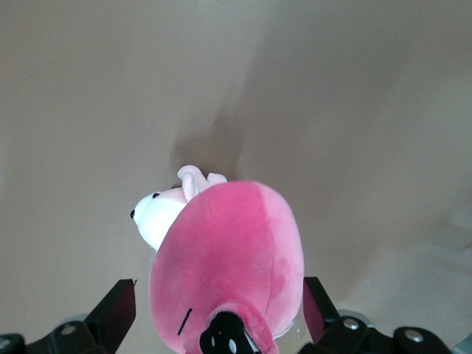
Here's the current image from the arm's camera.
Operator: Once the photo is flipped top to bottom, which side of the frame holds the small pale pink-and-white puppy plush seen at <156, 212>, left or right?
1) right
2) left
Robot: 2
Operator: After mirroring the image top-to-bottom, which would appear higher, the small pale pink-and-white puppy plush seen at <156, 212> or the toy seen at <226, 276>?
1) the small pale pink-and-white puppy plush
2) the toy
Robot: 2
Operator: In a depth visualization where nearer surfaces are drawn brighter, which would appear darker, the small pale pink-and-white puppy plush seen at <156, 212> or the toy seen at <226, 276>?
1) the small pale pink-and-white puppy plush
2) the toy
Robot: 1
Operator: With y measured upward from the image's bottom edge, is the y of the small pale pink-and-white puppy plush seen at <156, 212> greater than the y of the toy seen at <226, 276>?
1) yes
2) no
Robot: 1
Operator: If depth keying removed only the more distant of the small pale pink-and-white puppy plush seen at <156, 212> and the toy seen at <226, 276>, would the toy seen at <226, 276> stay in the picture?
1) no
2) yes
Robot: 2
